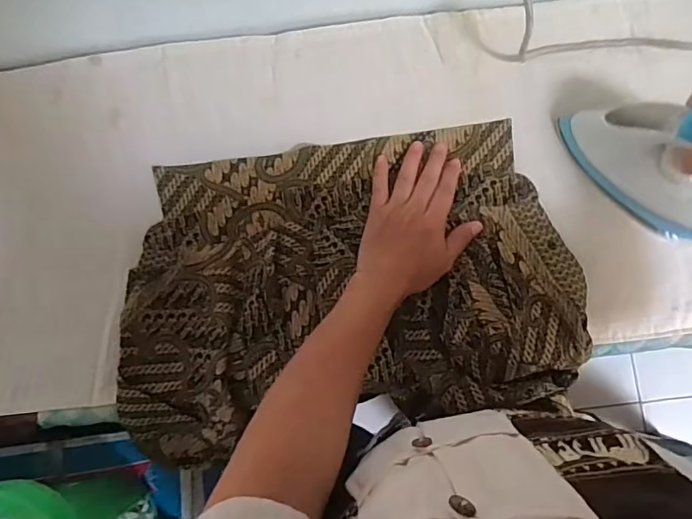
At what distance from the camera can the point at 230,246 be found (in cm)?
55.3

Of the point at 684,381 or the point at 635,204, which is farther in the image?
the point at 684,381

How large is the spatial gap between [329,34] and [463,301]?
339 mm

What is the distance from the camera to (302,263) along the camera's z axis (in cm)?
54.3

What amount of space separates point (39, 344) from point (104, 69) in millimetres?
310

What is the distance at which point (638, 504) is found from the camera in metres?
0.241

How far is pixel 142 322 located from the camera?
53.3 centimetres

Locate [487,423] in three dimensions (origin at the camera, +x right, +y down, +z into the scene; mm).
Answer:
(105, 122, 366)

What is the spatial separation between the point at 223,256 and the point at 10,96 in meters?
0.294

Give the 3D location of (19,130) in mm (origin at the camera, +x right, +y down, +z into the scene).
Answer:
(-361, -143, 575)

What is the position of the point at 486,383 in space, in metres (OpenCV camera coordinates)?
(0.148, 0.131, 0.521)

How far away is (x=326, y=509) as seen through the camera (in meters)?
0.370

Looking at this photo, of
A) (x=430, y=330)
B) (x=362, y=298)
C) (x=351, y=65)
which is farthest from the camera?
(x=351, y=65)

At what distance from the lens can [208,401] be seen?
0.529 metres

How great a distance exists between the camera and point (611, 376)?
1.266 meters

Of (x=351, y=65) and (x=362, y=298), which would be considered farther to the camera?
(x=351, y=65)

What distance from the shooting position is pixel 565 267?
0.515 m

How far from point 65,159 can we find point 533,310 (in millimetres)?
539

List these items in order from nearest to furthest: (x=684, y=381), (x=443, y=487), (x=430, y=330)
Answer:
(x=443, y=487)
(x=430, y=330)
(x=684, y=381)

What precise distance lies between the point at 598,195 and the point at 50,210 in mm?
604

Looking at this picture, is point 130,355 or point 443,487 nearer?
point 443,487

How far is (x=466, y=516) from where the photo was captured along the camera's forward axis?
0.833ft

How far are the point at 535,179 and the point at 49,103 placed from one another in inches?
21.29
